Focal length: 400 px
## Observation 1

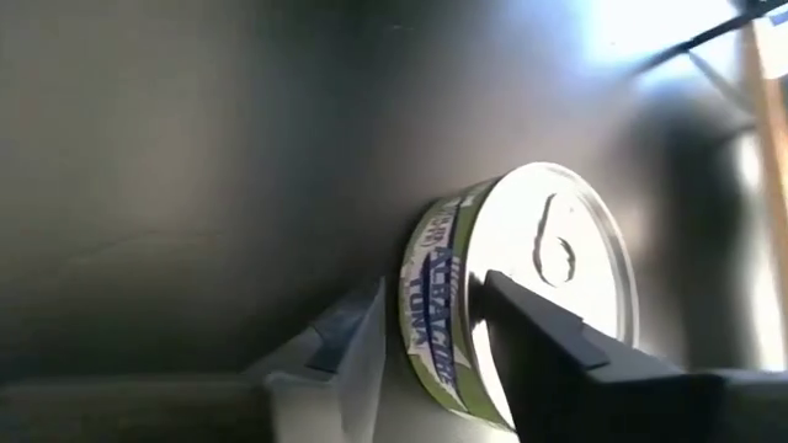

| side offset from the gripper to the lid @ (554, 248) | right by 0.035 m |
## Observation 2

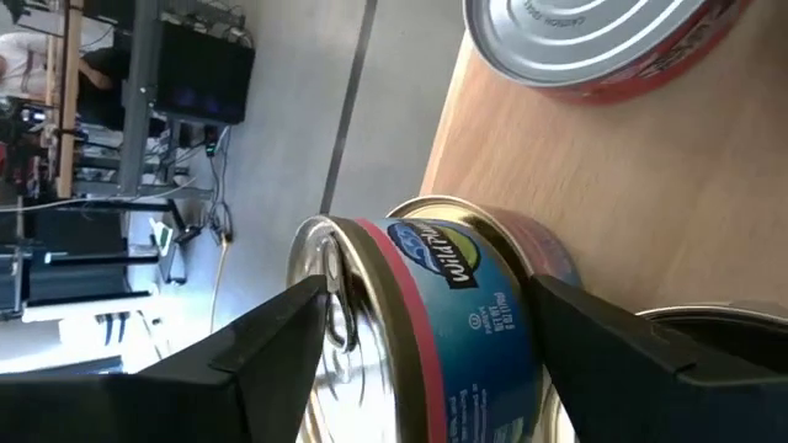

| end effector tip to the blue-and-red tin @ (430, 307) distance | 0.017 m |
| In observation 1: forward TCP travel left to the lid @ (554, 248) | 0.011 m |
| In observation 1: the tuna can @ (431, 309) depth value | 0.105 m |
